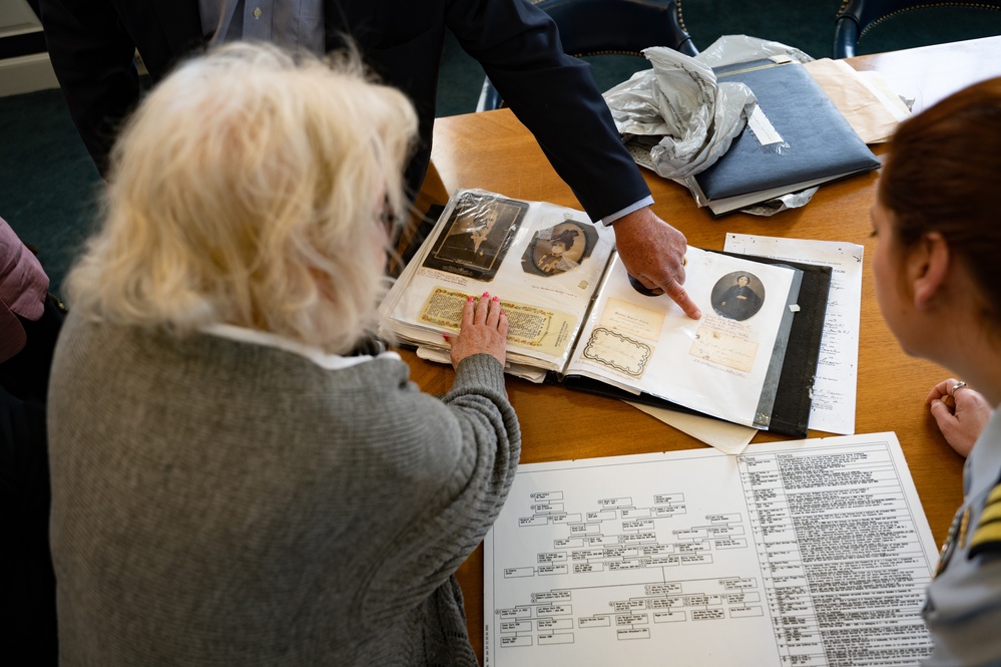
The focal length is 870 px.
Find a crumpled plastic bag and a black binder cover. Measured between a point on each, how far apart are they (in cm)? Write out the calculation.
Crumpled plastic bag: pixel (692, 109), depth ≈ 130.4 cm
Black binder cover: pixel (791, 367), depth ≈ 102.9 cm
Gap across the image ≈ 37.9 cm
Depth gap = 130.4 − 102.9 = 27.5 cm
Distance = √(gap across the image² + depth gap²) = √(37.9² + 27.5²) = 46.8 cm
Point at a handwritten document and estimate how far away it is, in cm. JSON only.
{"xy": [835, 322], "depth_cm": 107.3}
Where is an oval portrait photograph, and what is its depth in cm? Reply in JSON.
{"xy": [558, 248], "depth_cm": 117.4}
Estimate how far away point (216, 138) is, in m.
0.714
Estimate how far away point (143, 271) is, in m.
0.731
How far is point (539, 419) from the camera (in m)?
1.034
